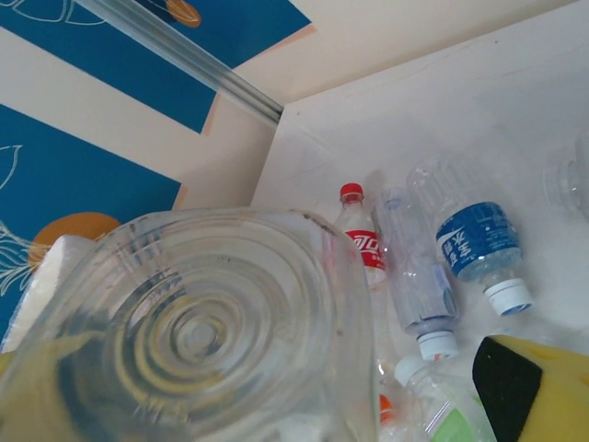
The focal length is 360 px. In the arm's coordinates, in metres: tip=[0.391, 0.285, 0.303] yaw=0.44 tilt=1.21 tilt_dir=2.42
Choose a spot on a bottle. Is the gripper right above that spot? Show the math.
Bottle: at (477, 239)
Going straight down, the gripper lands at: (587, 416)
Error right in the picture: about -0.017 m
Error up in the picture: about 0.128 m
Picture right, in the arm's axes = (cos(yaw), sin(yaw)) = (cos(0.44), sin(0.44)) = (0.905, 0.426)
Picture up, in the arm's axes = (-sin(yaw), cos(yaw)) = (-0.426, 0.905)
Move = error right * picture right + error up * picture up = -0.017 * (0.905, 0.426) + 0.128 * (-0.426, 0.905) = (-0.070, 0.109) m
Goal = tip + move = (0.391, 0.285) + (-0.070, 0.109) = (0.321, 0.394) m
Distance to move = sqrt((-0.070)^2 + 0.109^2) = 0.130 m
Lined up (within 0.02 m)? 0.130 >= 0.02, so no
